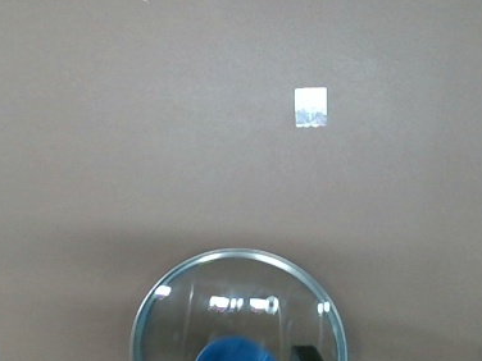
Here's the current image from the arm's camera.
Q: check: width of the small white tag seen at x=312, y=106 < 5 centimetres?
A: Yep.
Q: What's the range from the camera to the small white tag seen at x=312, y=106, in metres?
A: About 0.392 metres.
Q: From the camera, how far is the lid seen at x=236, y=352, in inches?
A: Its depth is about 14.0 inches.
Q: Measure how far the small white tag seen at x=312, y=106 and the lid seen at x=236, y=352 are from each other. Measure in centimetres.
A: ~19.5 centimetres
